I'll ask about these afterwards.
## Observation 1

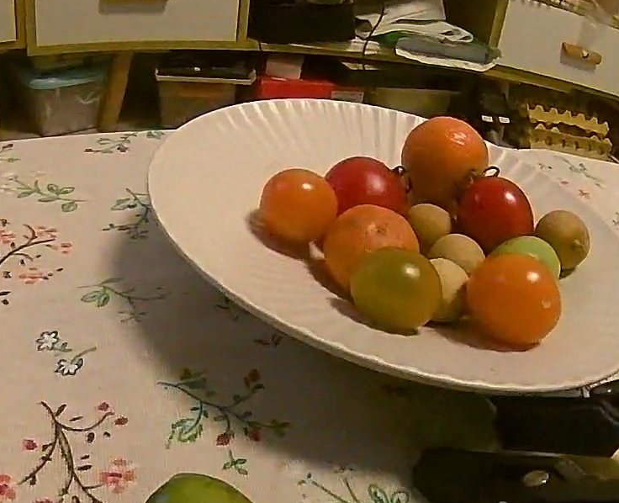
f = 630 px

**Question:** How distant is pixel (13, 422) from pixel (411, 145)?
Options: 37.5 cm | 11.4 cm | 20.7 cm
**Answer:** 20.7 cm

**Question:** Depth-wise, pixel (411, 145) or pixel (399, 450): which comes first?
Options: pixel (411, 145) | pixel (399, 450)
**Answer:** pixel (399, 450)

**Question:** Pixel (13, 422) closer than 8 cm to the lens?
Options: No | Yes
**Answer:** No

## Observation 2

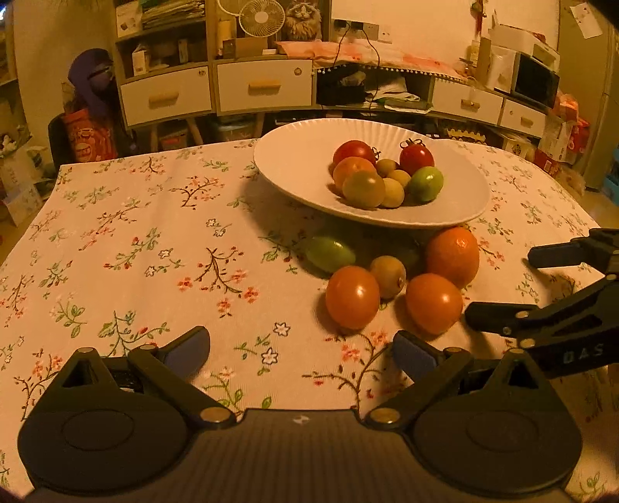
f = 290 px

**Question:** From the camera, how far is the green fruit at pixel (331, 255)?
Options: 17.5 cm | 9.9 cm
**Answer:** 17.5 cm

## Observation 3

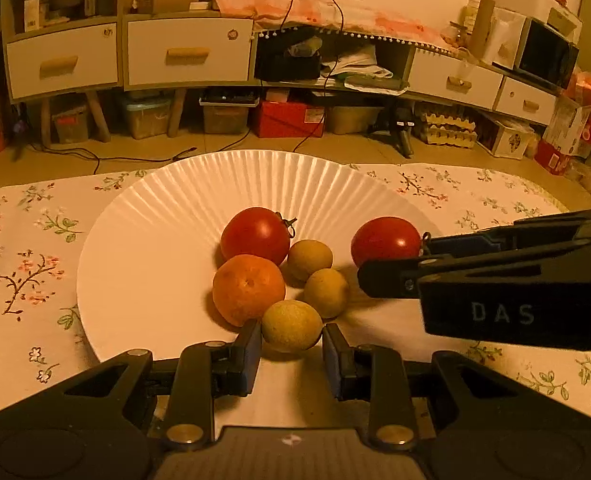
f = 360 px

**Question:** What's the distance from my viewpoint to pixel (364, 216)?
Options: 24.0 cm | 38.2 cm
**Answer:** 24.0 cm

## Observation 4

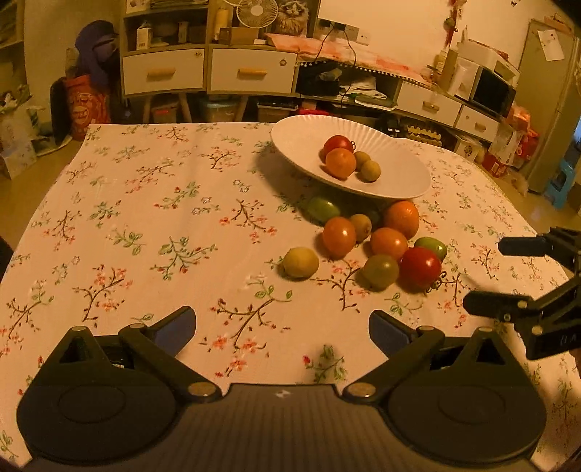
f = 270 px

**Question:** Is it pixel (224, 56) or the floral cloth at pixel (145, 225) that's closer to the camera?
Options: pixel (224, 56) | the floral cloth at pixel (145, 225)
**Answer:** the floral cloth at pixel (145, 225)

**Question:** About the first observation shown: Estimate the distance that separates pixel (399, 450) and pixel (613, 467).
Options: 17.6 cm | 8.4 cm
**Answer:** 8.4 cm

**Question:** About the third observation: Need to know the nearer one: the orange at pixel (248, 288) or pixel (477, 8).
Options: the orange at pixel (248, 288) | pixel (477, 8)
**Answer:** the orange at pixel (248, 288)

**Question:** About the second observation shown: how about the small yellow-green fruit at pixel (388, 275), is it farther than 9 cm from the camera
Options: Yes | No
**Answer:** Yes

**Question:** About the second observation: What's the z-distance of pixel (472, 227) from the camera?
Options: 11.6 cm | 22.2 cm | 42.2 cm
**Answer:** 22.2 cm

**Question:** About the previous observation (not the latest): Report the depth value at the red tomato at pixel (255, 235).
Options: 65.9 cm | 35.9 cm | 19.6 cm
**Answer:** 19.6 cm

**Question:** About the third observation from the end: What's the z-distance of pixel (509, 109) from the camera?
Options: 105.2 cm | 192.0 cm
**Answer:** 105.2 cm

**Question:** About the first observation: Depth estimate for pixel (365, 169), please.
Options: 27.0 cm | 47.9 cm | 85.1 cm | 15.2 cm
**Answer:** 27.0 cm

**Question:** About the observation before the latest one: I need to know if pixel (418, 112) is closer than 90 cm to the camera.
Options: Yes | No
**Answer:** No

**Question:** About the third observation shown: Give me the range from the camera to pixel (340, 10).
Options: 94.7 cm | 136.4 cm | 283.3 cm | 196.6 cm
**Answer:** 94.7 cm

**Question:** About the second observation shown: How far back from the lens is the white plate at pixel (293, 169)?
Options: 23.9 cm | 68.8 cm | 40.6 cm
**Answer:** 23.9 cm

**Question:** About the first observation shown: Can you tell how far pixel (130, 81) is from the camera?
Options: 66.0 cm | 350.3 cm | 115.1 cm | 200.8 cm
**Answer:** 115.1 cm

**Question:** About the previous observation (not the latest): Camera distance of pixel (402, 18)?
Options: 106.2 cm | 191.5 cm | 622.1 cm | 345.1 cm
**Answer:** 106.2 cm

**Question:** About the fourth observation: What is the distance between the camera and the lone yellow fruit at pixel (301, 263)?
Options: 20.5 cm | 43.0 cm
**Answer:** 20.5 cm

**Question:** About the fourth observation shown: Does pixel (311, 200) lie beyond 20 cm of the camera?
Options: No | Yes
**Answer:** Yes

